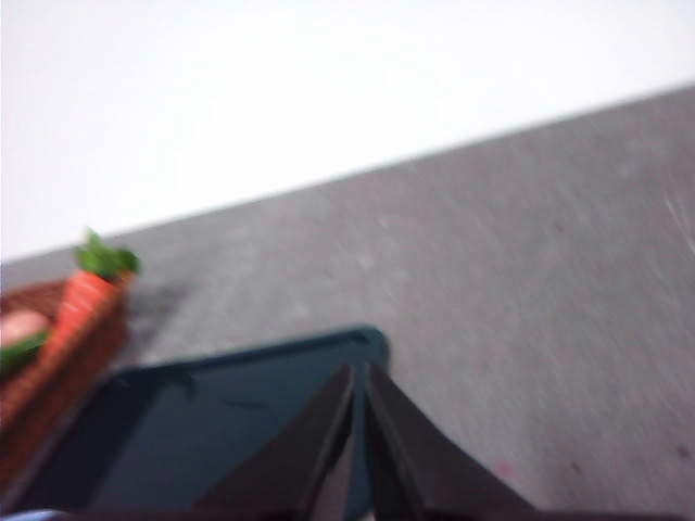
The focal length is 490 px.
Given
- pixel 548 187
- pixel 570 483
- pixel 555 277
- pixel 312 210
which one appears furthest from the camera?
pixel 312 210

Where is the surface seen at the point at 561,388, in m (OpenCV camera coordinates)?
(0.127, 0.080, 0.303)

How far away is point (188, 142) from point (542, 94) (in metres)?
0.527

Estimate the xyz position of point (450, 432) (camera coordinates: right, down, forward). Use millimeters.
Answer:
(57, 106, 299)

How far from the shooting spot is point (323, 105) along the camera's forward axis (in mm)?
720

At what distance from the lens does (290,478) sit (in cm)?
7.2

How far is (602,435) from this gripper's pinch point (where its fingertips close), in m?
0.207

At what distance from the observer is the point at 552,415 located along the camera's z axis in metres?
0.289

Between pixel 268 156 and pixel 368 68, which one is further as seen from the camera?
pixel 268 156

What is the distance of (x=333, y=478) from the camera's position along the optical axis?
8.6 cm

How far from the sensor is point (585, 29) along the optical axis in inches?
25.06

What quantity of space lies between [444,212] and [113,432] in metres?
0.388

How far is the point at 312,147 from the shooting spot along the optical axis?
75.3 cm

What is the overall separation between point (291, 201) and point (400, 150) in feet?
0.597

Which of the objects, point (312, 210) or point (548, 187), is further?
point (312, 210)

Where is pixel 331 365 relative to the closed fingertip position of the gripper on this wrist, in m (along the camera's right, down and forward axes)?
(-0.020, 0.052, 0.254)

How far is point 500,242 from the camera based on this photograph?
1.532 feet

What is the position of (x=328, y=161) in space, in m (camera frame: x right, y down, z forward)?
(-0.043, -0.153, 0.762)

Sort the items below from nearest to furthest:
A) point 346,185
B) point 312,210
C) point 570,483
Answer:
point 570,483 → point 312,210 → point 346,185

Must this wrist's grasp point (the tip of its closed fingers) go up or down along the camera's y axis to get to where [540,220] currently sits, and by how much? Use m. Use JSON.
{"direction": "up", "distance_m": 0.067}

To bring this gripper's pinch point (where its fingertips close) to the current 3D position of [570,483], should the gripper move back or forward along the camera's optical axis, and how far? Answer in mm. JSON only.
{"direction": "forward", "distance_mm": 128}

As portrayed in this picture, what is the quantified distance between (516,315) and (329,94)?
46.9cm

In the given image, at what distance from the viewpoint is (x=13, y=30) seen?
2.264ft

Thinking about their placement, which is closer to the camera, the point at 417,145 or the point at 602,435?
the point at 602,435

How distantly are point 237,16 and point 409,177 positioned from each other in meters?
0.320

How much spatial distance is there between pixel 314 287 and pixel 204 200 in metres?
0.398

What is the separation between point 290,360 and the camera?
0.396 m
